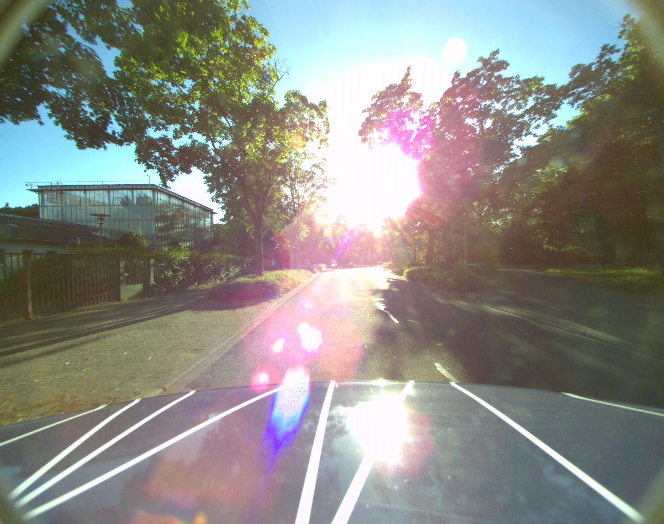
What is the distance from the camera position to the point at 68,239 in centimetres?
2270

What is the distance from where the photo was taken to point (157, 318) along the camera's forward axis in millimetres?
6674

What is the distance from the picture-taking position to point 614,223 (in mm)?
12057

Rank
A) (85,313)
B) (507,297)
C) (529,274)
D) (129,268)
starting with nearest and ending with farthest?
(85,313) → (507,297) → (129,268) → (529,274)

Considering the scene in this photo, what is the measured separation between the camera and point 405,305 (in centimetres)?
811

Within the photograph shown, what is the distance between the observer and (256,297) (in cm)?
886

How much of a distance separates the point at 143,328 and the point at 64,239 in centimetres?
2715

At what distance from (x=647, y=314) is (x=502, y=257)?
123 feet

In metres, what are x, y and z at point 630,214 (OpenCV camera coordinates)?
(14.35, -2.44, 11.27)

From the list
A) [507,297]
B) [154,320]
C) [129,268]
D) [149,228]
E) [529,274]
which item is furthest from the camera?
[149,228]

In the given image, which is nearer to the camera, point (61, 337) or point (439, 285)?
point (61, 337)

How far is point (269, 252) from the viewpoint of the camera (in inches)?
1169

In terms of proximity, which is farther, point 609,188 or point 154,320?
point 609,188

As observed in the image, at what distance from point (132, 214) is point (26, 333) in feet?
117

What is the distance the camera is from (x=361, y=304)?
836cm

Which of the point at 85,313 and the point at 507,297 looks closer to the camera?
the point at 85,313

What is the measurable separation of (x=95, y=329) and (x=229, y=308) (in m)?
3.24

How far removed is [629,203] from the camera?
11507 mm

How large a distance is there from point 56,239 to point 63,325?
24.2 meters

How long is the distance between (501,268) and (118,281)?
29.8 metres

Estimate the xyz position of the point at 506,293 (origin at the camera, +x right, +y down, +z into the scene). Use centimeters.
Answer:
(723, 121, 973)

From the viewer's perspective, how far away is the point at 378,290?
12041mm

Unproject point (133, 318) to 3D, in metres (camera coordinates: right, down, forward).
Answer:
(-5.77, 1.56, 6.72)
